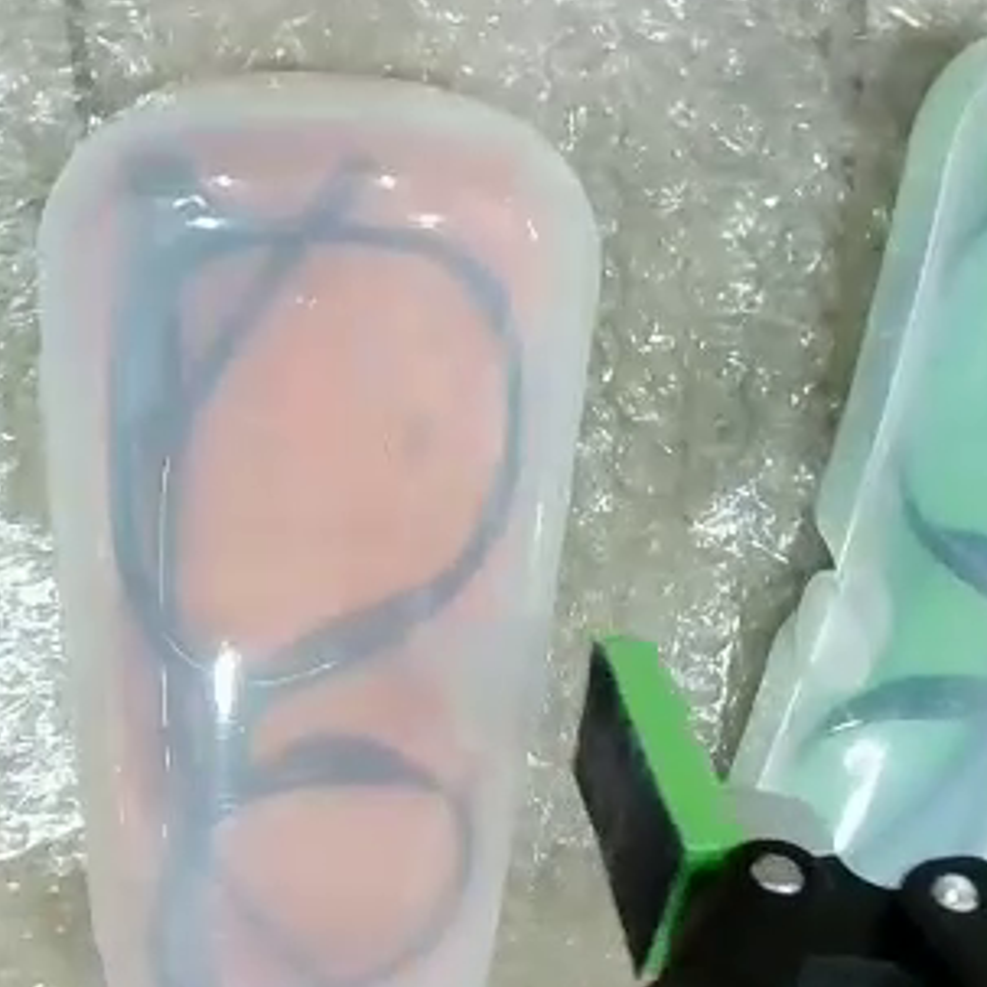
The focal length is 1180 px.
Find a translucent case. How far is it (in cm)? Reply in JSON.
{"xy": [320, 288], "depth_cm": 14.8}
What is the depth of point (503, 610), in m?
0.17
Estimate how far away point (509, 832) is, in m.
0.18
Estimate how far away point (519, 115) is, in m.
0.14
